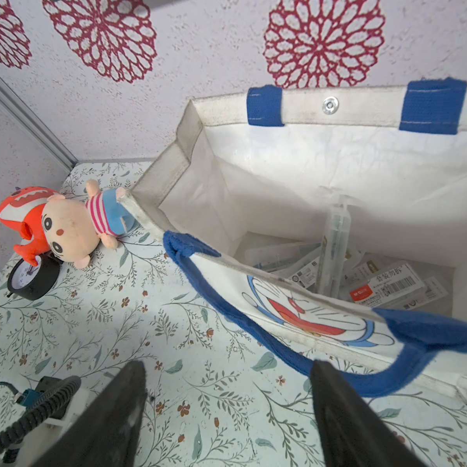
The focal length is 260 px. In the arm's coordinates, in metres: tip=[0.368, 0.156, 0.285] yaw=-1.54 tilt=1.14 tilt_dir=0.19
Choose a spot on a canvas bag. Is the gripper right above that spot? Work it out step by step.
Canvas bag: at (463, 166)
Where the gripper would land: (306, 422)
Offset right in the image ≈ 0.163 m
Offset up in the image ≈ 0.144 m
Image right, in the arm's axes = (cos(yaw), sin(yaw)) = (cos(-1.54), sin(-1.54)) = (0.031, -1.000)
Image up, in the arm's axes = (-sin(yaw), cos(yaw)) = (1.000, 0.031)
Move = offset right × image right + offset up × image up = 0.163 × (0.031, -1.000) + 0.144 × (1.000, 0.031) = (0.149, -0.159) m
Goal = tip + move = (0.368, 0.156) + (0.149, -0.159) = (0.517, -0.003) m
Length of the move = √(0.149² + (-0.159)²) = 0.218 m
Lined up (within 0.02 m)? 0.218 ≥ 0.02, so no
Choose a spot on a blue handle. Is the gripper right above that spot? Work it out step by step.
Blue handle: at (427, 333)
Where the gripper would land: (306, 422)
Offset right in the image ≈ 0.082 m
Offset up in the image ≈ 0.021 m
Image right, in the arm's axes = (cos(yaw), sin(yaw)) = (cos(-1.54), sin(-1.54)) = (0.031, -1.000)
Image up, in the arm's axes = (-sin(yaw), cos(yaw)) = (1.000, 0.031)
Move = offset right × image right + offset up × image up = 0.082 × (0.031, -1.000) + 0.021 × (1.000, 0.031) = (0.024, -0.081) m
Goal = tip + move = (0.368, 0.156) + (0.024, -0.081) = (0.392, 0.075) m
Length of the move = √(0.024² + (-0.081)²) = 0.084 m
Lined up (within 0.02 m)? 0.084 ≥ 0.02, so no
